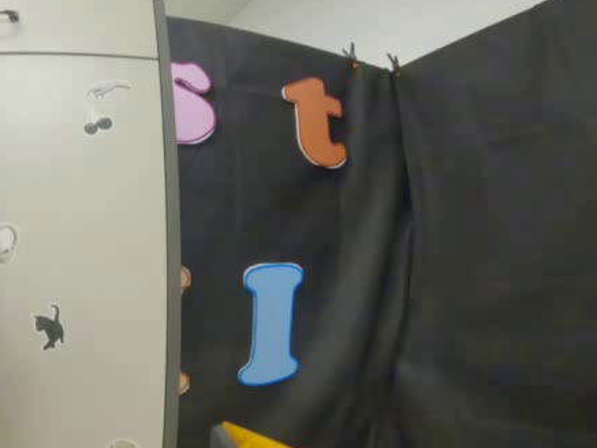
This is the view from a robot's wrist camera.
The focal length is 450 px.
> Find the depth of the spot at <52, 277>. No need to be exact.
17 inches
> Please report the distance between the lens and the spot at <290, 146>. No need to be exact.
43 inches
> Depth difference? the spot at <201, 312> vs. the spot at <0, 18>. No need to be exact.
18 inches
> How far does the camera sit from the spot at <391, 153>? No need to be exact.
50 inches
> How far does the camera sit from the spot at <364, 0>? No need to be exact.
62 inches
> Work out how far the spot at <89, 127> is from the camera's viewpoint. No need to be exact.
19 inches
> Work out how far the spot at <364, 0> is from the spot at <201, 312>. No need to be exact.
59 inches
